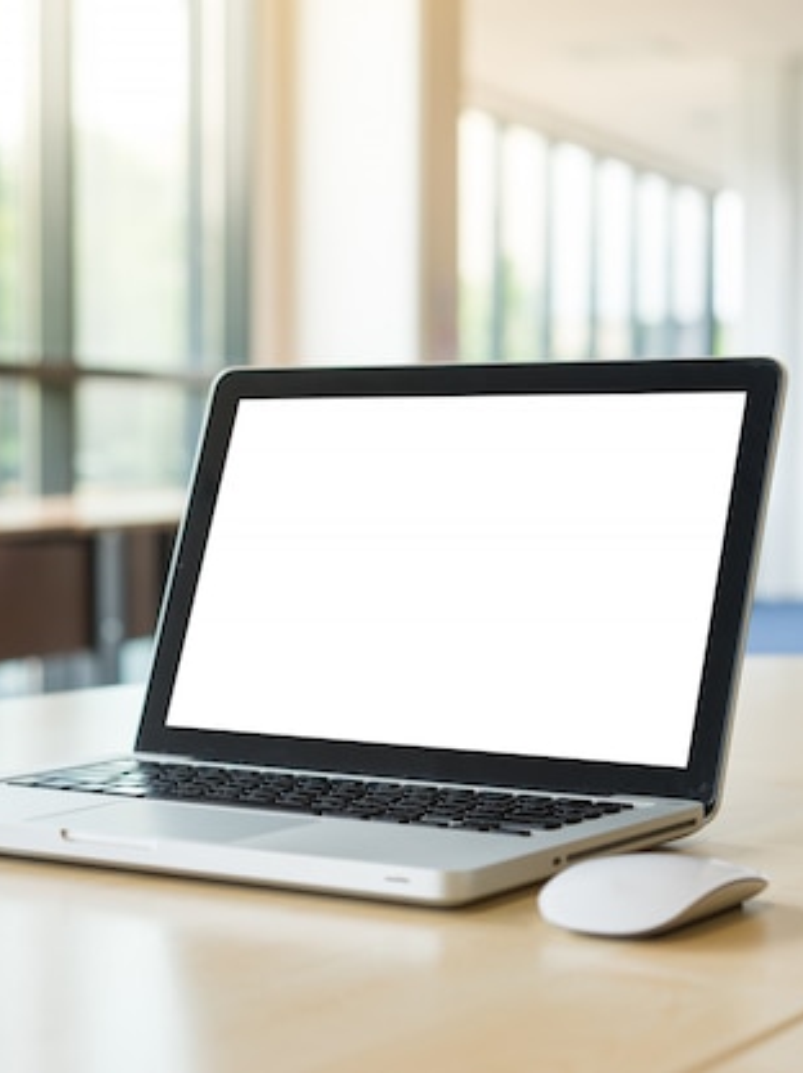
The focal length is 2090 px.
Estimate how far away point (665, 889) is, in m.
0.850
